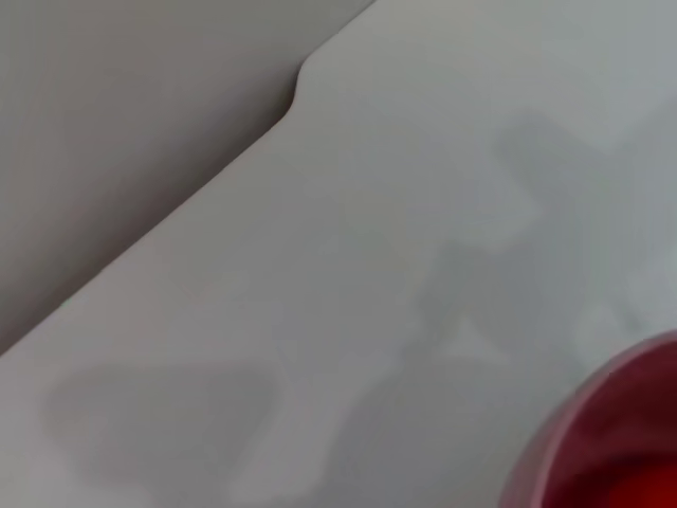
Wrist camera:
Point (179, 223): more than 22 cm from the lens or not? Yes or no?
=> Yes.
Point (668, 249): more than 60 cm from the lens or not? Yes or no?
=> No.
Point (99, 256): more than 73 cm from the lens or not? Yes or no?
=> No.
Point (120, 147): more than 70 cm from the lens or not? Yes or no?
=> No.
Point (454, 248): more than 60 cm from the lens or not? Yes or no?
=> No.
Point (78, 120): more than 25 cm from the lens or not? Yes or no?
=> Yes.
